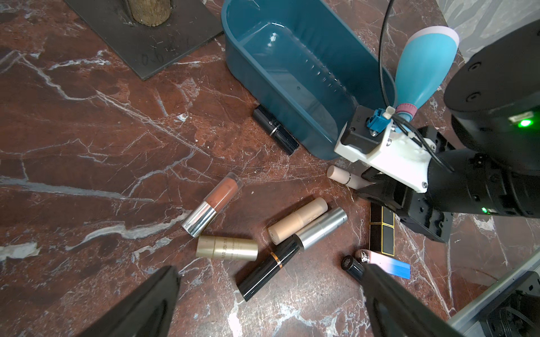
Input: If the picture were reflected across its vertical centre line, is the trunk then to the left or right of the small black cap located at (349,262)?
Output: right
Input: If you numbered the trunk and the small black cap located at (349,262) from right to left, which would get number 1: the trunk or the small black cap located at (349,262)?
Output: the small black cap
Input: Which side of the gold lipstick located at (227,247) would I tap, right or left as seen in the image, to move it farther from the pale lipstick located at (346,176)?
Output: right
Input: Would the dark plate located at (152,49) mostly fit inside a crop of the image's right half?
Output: no
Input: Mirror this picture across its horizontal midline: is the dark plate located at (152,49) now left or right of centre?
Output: left
